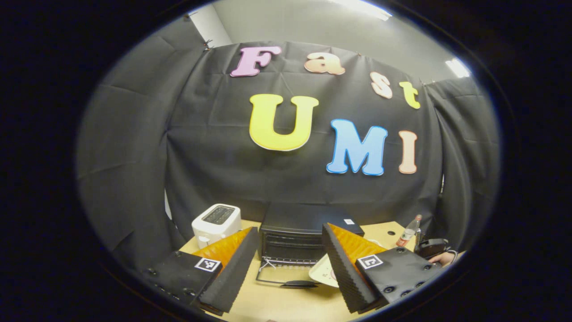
Depth estimate for the white toaster at pixel (217, 222), please.

16.1in

Depth estimate for point (305, 102), please.

26.3in

Depth estimate for point (319, 176), please.

27.4in

Depth estimate for the black electric oven at pixel (308, 225), please.

16.5in

